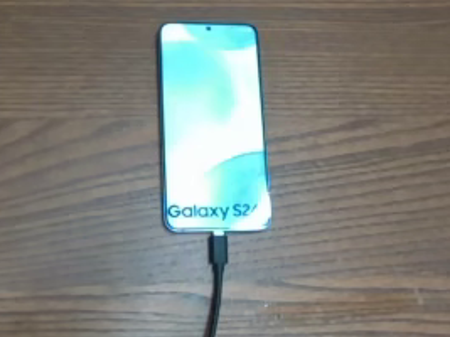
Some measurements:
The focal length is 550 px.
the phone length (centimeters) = 15.6
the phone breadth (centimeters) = 7.4
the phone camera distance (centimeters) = 38.7
